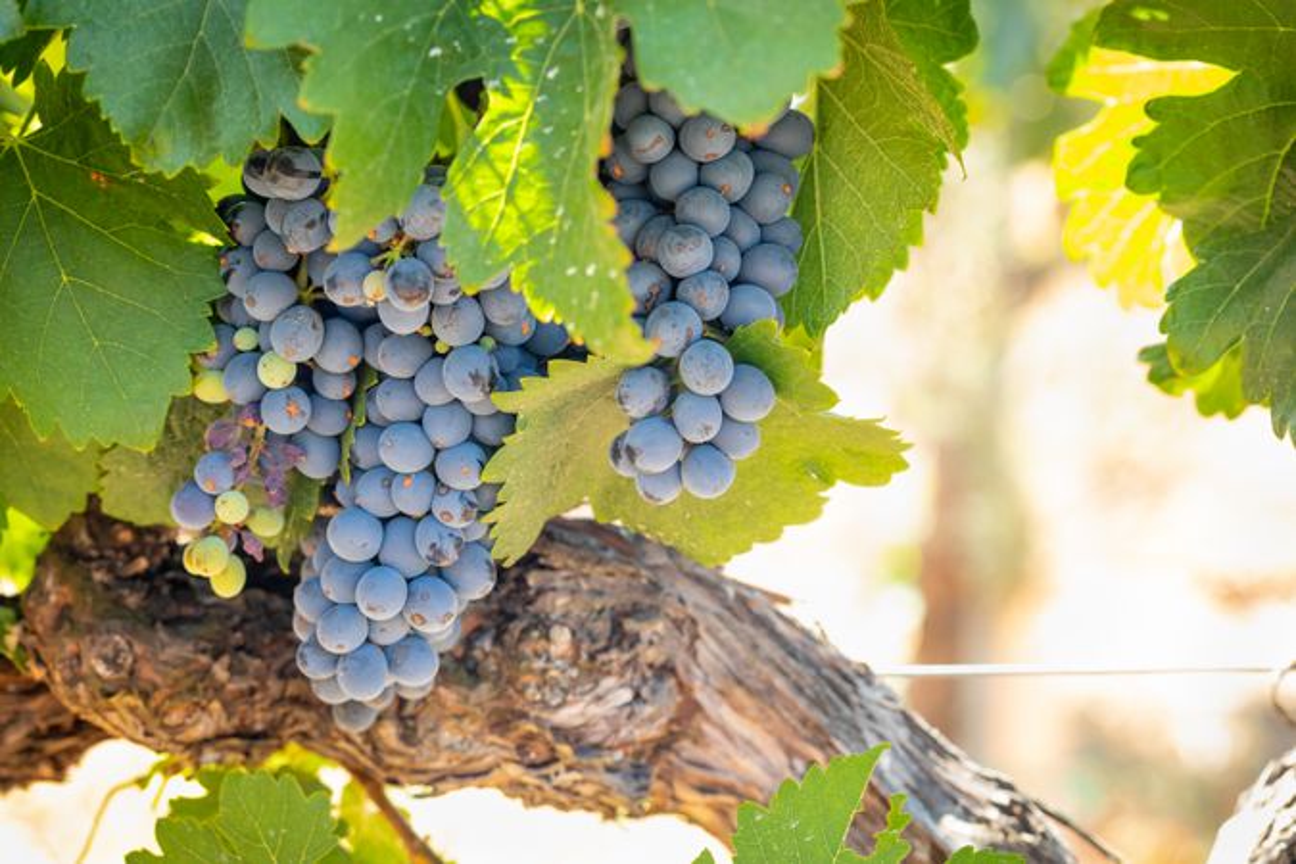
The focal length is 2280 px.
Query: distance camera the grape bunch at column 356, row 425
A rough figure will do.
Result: 0.62 m.
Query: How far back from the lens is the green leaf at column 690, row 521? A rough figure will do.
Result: 0.67 m.
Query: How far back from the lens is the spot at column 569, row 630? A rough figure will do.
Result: 0.73 m.
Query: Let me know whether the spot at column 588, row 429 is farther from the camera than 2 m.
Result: No.
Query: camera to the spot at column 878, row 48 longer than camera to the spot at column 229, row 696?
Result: No.
